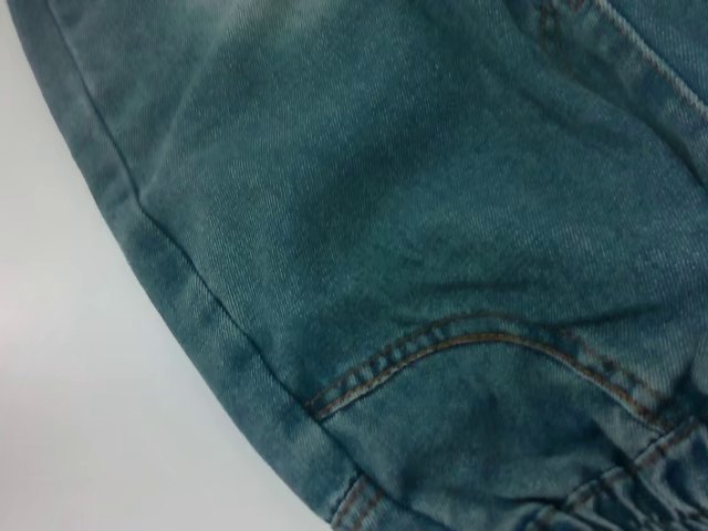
Query: How far apart are the spot at column 559, row 256 and the spot at column 485, row 148 in real space, point to point? [cm]
Result: 4.1 centimetres
Query: What distance separates the spot at column 535, row 63 from the spot at column 217, row 106? [cm]
Result: 10.6 centimetres
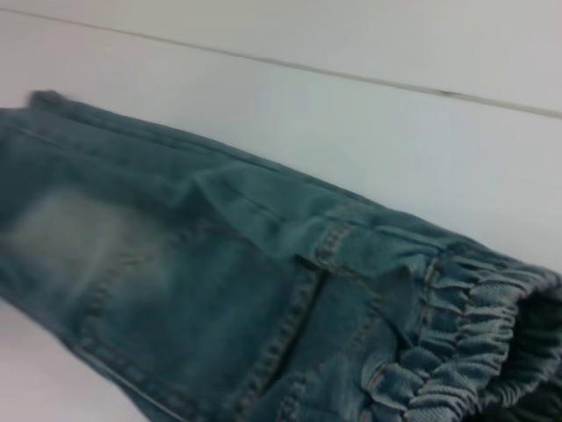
Query: How far apart are the spot at column 534, row 190 and the spot at column 10, row 396 in real space, point to point? [cm]
Result: 33.2 centimetres
Query: What distance separates the spot at column 12, row 369 from the spot at column 193, row 149? [cm]
Result: 18.3 centimetres
